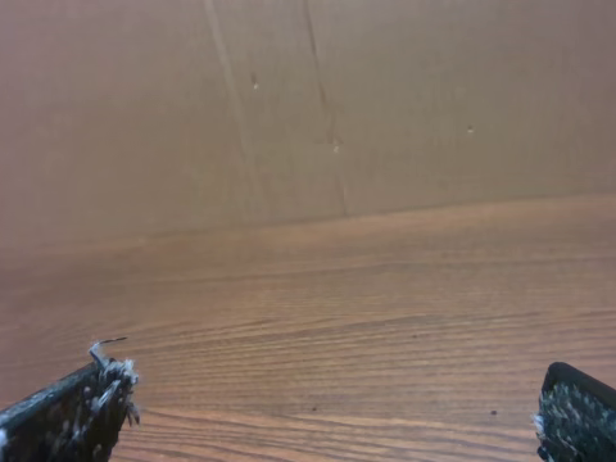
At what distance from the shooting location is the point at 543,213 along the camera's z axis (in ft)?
1.701

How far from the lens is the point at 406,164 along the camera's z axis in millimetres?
598

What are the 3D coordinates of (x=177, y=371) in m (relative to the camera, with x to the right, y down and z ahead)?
(-0.125, 0.136, 0.415)

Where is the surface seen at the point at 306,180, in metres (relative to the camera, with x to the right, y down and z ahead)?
(-0.002, -0.079, 0.655)

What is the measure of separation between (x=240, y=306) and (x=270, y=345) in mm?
94

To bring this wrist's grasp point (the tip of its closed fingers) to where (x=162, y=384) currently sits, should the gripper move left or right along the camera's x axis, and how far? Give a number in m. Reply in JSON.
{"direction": "left", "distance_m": 0.143}

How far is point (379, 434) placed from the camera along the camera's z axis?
0.965 feet

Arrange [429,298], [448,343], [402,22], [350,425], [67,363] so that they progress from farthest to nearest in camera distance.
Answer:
[402,22], [67,363], [429,298], [448,343], [350,425]

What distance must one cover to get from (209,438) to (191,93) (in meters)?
0.498

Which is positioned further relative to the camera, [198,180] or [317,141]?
[198,180]

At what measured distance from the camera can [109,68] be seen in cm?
67.0

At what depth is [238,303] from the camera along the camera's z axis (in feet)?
1.644

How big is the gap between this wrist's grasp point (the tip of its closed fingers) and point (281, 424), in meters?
0.259

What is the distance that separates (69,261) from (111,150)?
21.0cm

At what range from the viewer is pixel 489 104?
1.739 feet

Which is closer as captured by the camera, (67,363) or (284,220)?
(67,363)

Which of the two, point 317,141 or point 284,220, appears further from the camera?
point 284,220

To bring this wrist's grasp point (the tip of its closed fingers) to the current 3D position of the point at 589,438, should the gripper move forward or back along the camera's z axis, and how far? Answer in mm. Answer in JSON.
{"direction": "back", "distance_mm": 19}

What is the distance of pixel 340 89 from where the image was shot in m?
0.579

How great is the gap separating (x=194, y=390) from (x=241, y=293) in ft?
0.507

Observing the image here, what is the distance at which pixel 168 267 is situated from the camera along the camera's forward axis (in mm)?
642

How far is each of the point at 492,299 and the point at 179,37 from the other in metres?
0.551

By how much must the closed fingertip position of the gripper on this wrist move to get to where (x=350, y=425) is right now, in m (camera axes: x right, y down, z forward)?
(0.025, 0.110, 0.212)

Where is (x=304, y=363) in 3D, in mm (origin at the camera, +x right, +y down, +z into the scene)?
(-2, 120, 380)

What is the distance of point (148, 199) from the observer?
0.762 metres

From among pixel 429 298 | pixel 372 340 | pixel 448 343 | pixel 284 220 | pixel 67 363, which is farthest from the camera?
pixel 284 220

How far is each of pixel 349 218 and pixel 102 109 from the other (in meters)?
0.445
